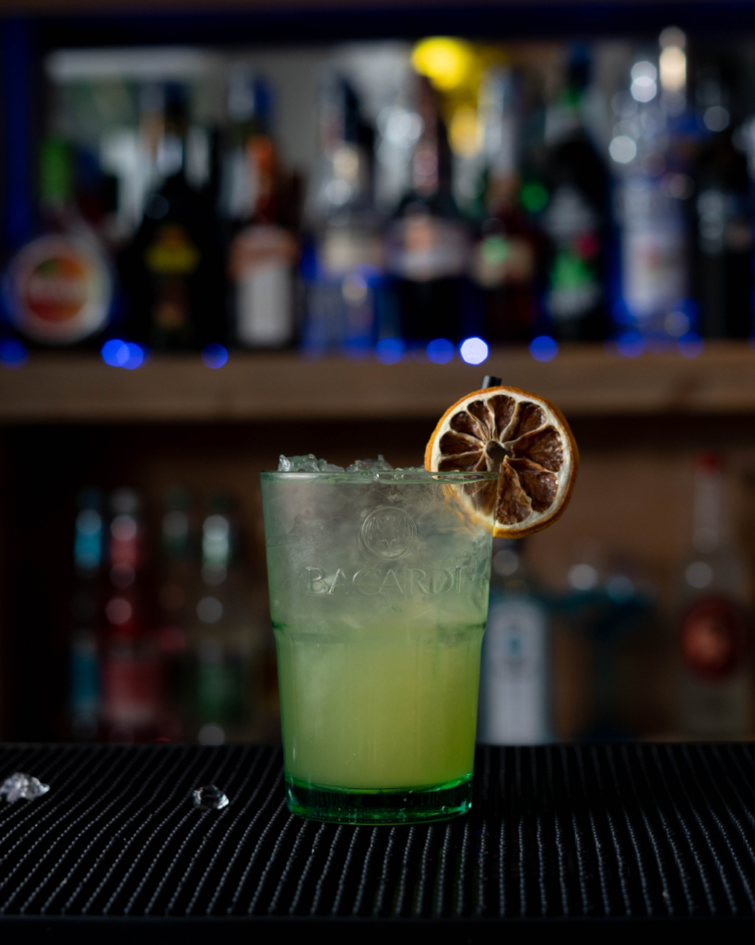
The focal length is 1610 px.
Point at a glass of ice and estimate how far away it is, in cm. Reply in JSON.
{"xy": [378, 637], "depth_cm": 61.4}
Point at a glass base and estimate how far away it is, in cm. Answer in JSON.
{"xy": [381, 802], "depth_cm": 60.2}
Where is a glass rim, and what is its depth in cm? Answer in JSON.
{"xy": [384, 476], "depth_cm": 60.4}
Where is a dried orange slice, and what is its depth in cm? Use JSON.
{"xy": [512, 453], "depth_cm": 66.0}
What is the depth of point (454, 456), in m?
0.664
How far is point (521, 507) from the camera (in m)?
0.658
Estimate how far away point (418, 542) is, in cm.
61.1
